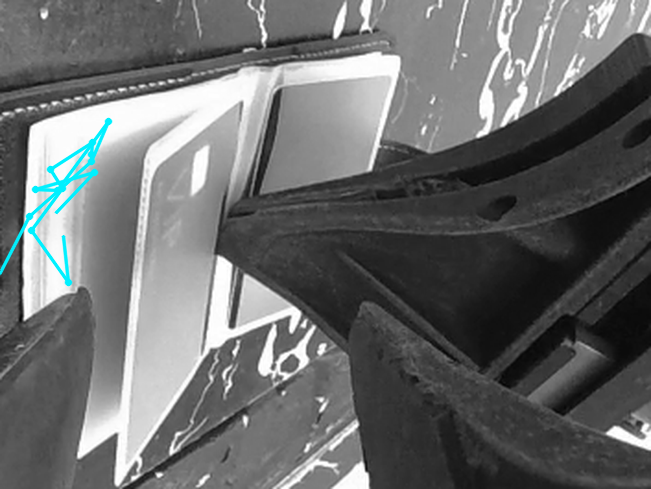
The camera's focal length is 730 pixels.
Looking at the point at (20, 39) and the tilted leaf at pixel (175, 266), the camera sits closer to the point at (20, 39).
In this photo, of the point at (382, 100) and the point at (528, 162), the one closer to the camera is the point at (528, 162).
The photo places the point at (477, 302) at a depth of 19 centimetres.
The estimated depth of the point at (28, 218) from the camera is 14 centimetres.
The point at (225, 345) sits 26 centimetres from the camera.
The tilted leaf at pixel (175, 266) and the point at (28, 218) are 5 centimetres apart.
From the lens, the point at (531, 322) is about 18 centimetres away.
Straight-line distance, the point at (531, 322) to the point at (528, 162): 4 centimetres.
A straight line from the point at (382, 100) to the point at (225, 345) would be 10 centimetres long.
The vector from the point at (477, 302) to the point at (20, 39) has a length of 12 centimetres.
